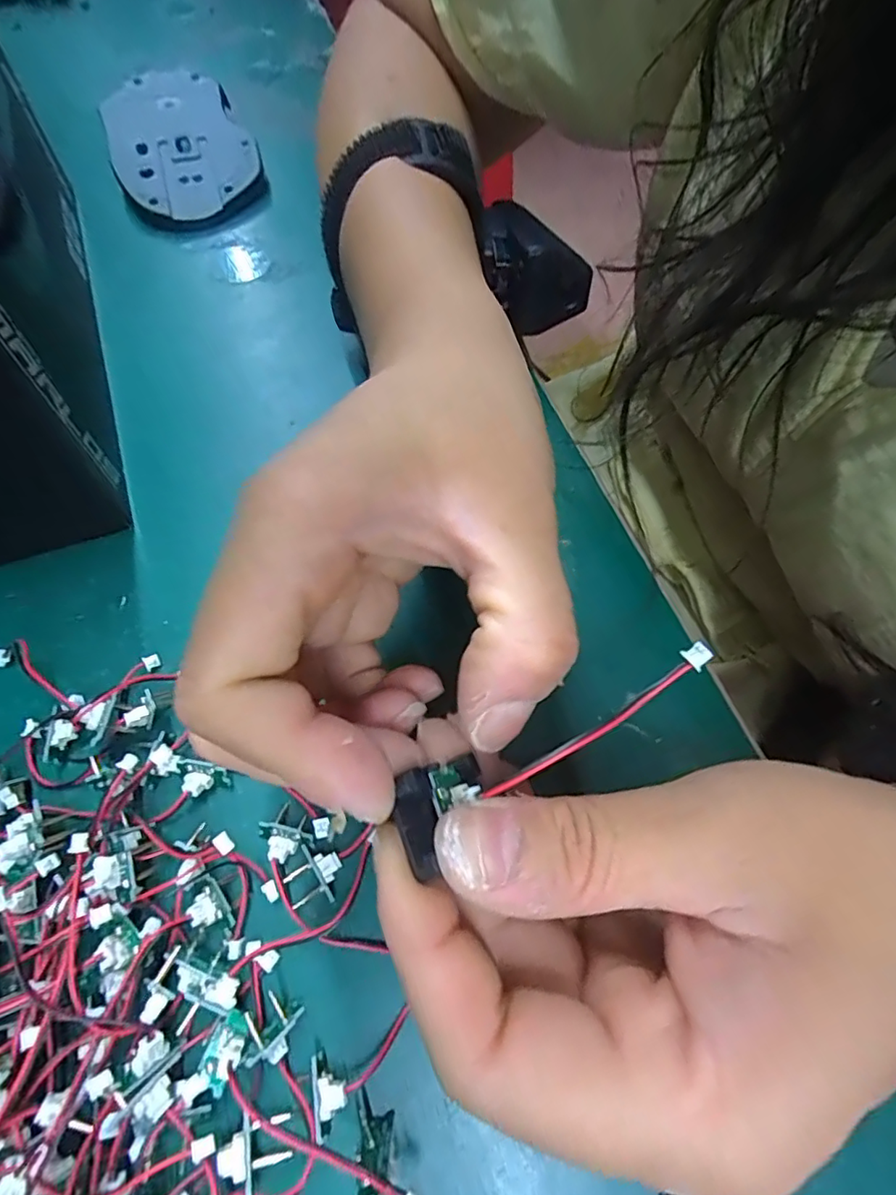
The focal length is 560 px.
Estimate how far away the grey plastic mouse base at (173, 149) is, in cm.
29.9
